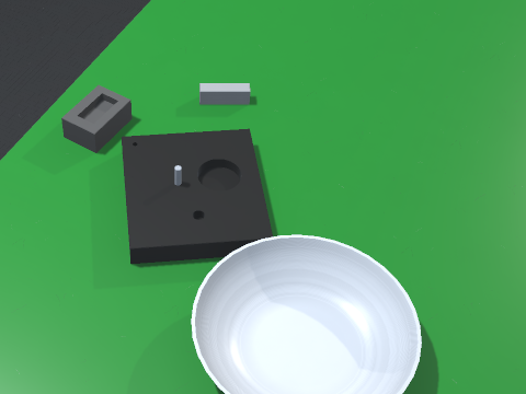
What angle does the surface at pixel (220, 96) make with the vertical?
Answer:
2°
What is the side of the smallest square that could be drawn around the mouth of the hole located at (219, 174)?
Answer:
4.3cm
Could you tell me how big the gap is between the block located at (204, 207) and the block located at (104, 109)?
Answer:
2.1cm
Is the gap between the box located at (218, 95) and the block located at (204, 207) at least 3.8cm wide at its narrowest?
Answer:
Yes
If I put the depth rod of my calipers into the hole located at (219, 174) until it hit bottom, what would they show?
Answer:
1.1cm
